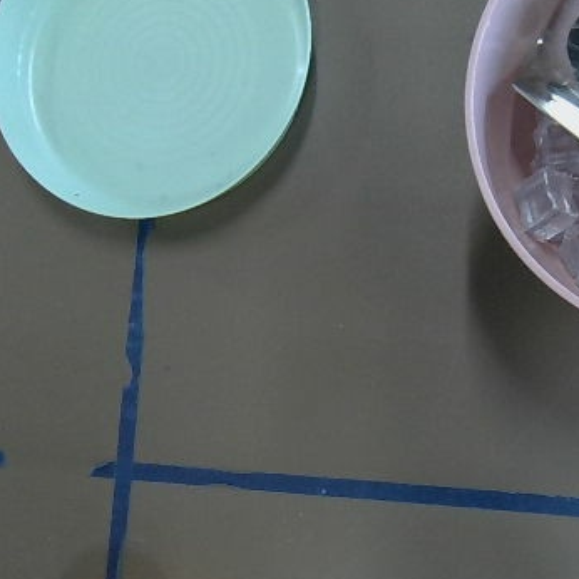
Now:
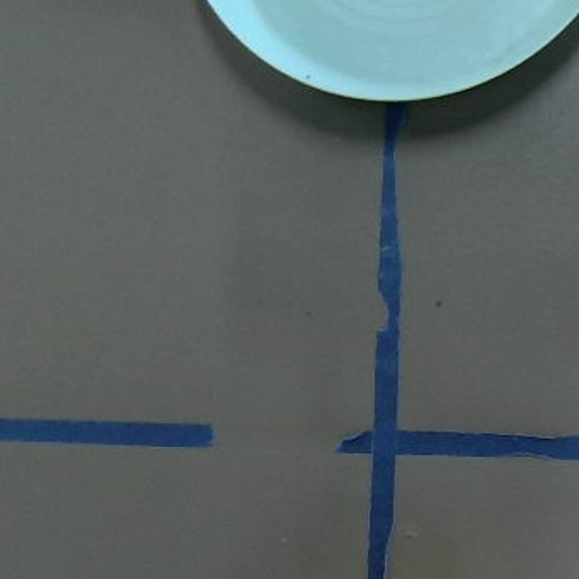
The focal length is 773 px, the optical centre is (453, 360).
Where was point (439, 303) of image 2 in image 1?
[168, 368]
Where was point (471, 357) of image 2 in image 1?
[188, 409]
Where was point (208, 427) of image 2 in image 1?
[1, 452]
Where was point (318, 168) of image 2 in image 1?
[89, 262]
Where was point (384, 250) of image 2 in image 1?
[131, 325]
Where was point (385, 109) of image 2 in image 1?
[138, 223]
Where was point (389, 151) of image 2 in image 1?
[140, 250]
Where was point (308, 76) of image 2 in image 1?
[78, 195]
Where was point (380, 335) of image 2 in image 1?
[125, 390]
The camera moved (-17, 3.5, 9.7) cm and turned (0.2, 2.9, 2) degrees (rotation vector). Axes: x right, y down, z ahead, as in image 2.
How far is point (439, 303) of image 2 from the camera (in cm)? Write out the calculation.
Match in image 1: (168, 368)
Lens distortion: small
With the camera's turn undone = (168, 368) rotated by (-0.2, -2.9, -2) degrees = (123, 382)
Disparity in x = 123 - 439 = -316 px
Pixels from centre = 123 - 453 = -330 px
Depth = (focal length * move right - pixels from centre * move ahead) / disparity = (773 * (-17) - (-330) * 9.7) / (-316) = (-13141 - (-3201)) / (-316) = -9940 / (-316) = 31.5 cm
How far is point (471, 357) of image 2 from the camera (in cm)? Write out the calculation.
Match in image 1: (188, 409)
Lens distortion: small
With the camera's turn undone = (188, 409) rotated by (-0.2, -2.9, -2) degrees = (145, 423)
Disparity in x = 145 - 471 = -326 px
Pixels from centre = 145 - 453 = -308 px
Depth = (focal length * move right - pixels from centre * move ahead) / disparity = (773 * (-17) - (-308) * 9.7) / (-326) = (-13141 - (-2987.6)) / (-326) = -10153.4 / (-326) = 31.1 cm
